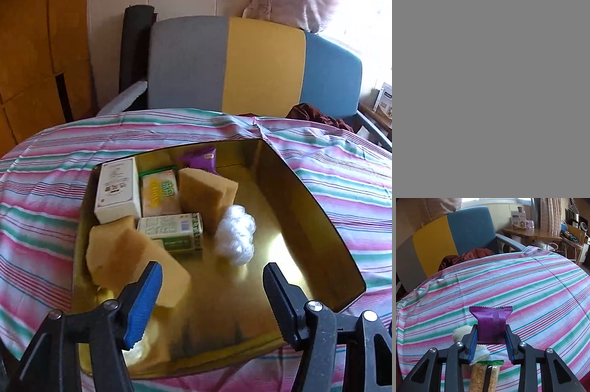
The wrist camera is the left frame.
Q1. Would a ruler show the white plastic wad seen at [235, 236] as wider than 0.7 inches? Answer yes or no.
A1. Yes.

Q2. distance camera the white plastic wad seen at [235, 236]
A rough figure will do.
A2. 8 inches.

